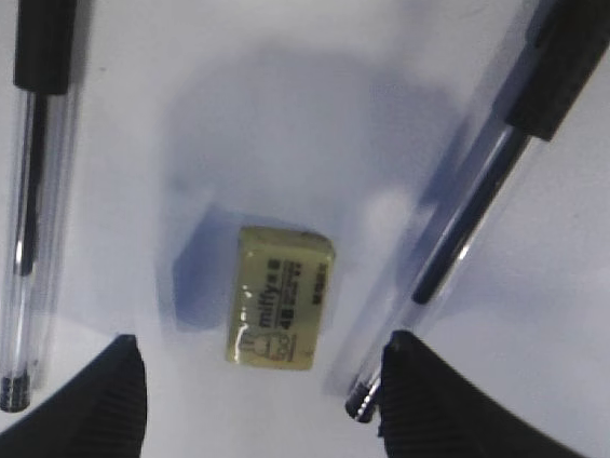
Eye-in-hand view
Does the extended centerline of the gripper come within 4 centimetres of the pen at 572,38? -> No.
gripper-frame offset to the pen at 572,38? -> Right: 6.2 centimetres, up: 6.5 centimetres, forward: 1.2 centimetres.
